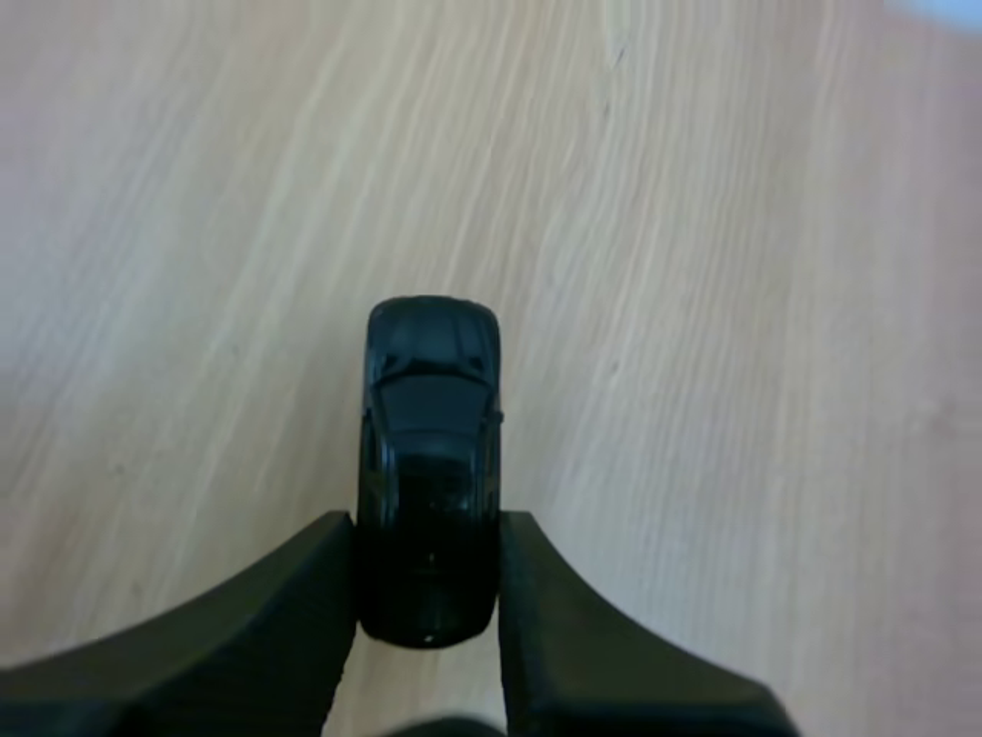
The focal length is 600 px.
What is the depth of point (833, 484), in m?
0.177
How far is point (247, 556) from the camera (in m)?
0.144
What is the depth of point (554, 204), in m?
0.182
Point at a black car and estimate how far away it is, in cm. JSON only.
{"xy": [431, 407], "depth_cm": 11.2}
